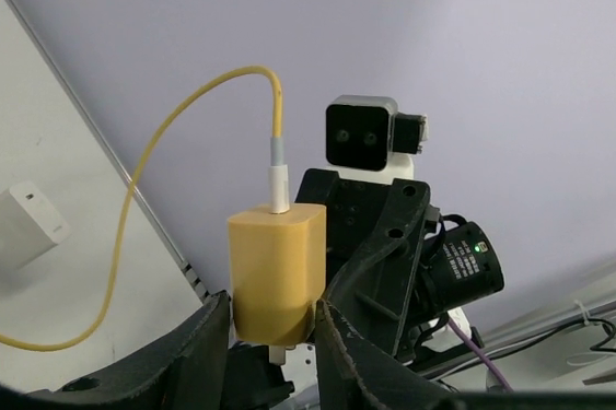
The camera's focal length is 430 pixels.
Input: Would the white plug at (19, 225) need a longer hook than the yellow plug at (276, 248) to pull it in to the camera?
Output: yes
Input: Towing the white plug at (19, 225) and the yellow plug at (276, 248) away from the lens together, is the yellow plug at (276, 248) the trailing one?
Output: yes
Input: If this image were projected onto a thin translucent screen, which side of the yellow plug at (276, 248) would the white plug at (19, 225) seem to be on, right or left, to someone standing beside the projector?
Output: left
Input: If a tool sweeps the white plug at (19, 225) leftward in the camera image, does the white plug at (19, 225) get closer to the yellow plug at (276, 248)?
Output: no
